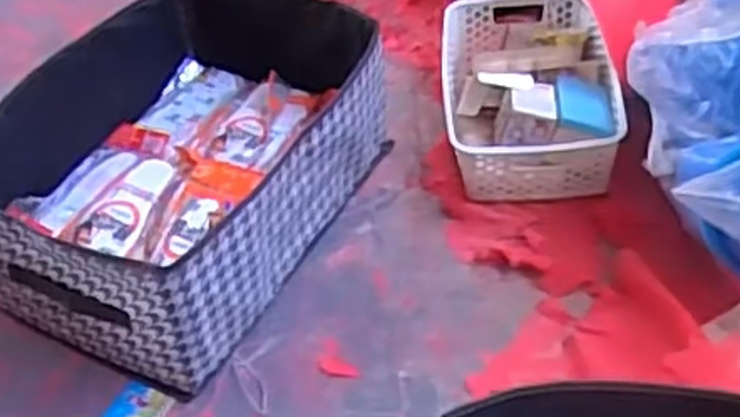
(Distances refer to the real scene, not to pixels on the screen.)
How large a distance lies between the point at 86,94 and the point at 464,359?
1.747 ft

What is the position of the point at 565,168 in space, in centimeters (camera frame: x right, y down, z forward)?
(22.1, -4.6, 109.4)

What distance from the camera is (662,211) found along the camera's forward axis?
1074 mm

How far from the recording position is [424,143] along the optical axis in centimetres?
121.0

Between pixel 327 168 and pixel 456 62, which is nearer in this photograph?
pixel 327 168

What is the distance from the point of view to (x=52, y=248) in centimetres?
90.0

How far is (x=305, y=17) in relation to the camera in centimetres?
113.9

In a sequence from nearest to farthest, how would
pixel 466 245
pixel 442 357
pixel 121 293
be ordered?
pixel 121 293, pixel 442 357, pixel 466 245

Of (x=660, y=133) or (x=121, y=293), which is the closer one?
(x=121, y=293)

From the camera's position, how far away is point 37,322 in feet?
3.262

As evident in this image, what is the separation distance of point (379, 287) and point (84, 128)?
400 millimetres

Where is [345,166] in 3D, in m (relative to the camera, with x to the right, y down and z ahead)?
(-0.027, -0.047, 1.070)

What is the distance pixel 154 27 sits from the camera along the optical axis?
1.171 meters

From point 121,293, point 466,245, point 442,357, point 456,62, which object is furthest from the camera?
point 456,62

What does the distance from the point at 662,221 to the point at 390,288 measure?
12.21 inches

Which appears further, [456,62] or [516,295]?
[456,62]

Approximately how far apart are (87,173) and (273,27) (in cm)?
28.7

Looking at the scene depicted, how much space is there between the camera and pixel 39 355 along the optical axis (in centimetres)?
99.5

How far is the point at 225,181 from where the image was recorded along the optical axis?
3.389 feet

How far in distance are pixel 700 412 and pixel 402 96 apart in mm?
670

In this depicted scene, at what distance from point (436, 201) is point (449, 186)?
0.090 ft

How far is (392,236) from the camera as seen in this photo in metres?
1.093

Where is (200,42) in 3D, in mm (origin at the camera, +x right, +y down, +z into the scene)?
(-218, -212, 1211)
